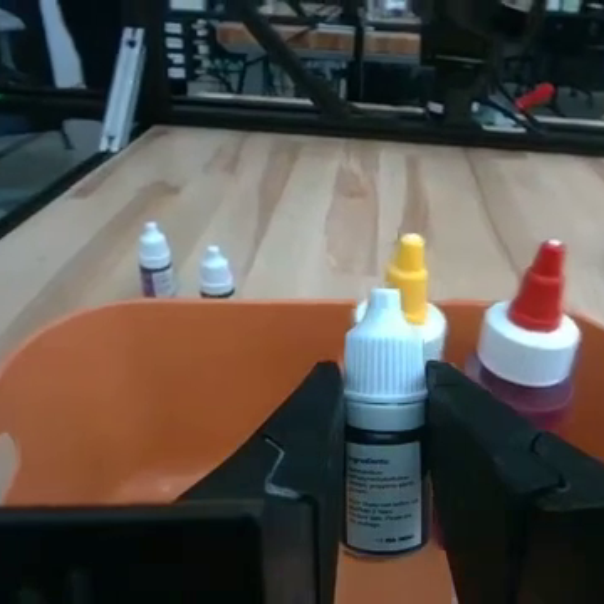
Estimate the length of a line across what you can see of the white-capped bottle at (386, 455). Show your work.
Real span: about 4.7 cm
Opposite edges: (386, 289), (386, 554)
Span in the image = 554 - 289 = 265 px
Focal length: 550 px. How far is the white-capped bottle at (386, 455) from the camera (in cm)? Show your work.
Distance = focal length * real span / span in the image = 550 * 4.7 / 265 = 9.8 cm
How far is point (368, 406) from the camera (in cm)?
9.6
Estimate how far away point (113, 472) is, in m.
0.207
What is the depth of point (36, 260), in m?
0.368
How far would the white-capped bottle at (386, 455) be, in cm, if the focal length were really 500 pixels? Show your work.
Distance = focal length * real span / span in the image = 500 * 4.7 / 265 = 8.9 cm
